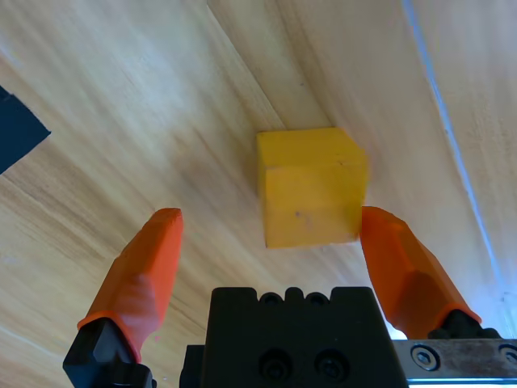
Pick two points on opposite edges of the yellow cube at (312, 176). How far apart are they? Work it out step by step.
Physical size ≈ 5.2 cm
Endpoints: (310, 130), (317, 244)
Size in pixels = √((317 - 310)² + (244 - 130)²) = 114 px
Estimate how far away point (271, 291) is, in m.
0.205
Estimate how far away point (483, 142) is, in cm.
16.2
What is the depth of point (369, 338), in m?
0.069
